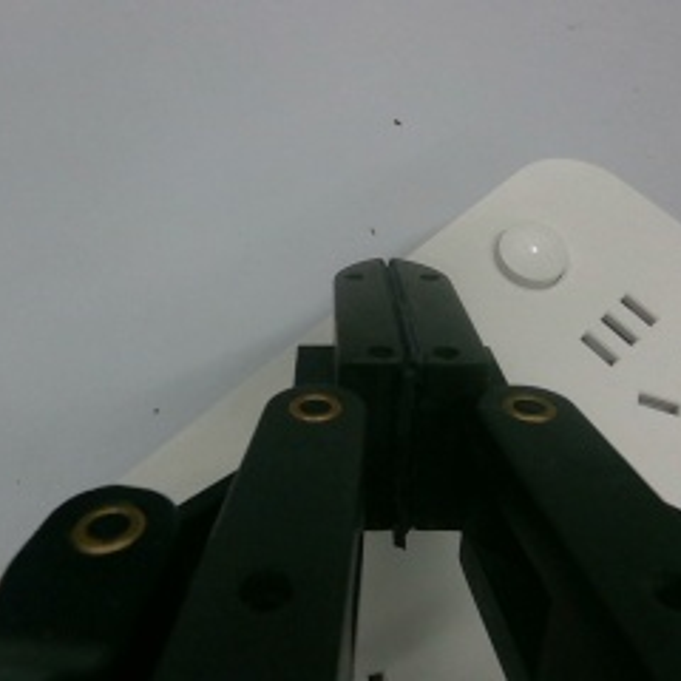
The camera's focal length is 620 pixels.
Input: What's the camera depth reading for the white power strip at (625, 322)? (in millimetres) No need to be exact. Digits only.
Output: 118
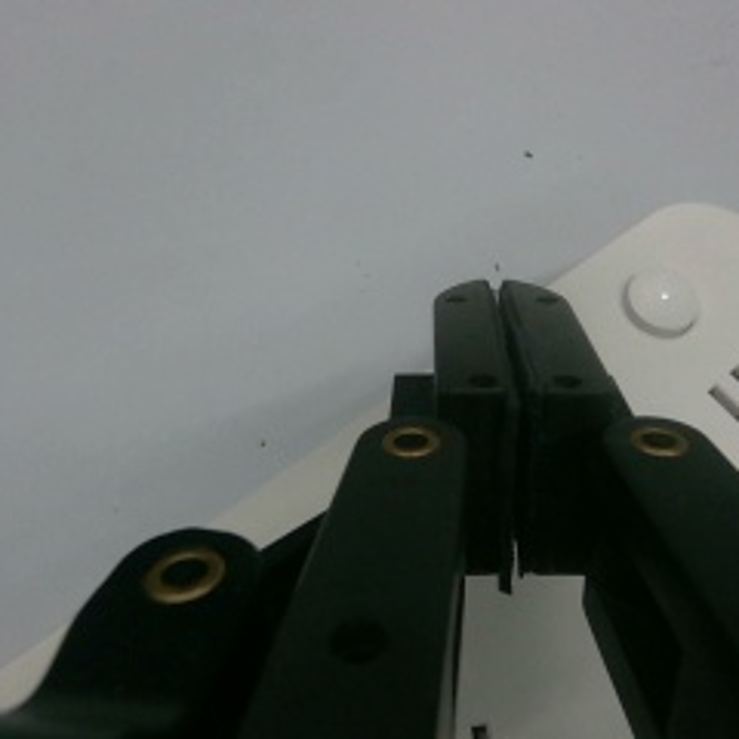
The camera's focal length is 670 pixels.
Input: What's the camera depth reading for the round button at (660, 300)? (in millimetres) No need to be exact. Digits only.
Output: 129
